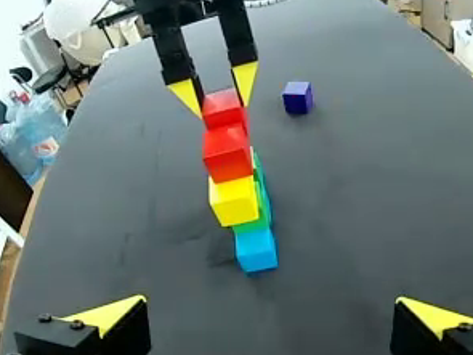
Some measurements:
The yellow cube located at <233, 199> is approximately 3.4 cm in width.
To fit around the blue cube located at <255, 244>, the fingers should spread 3.2 cm.
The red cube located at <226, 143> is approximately 3.3 cm in width.
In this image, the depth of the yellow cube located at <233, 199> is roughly 24.4 cm.
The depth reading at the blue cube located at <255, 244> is 28.0 cm.
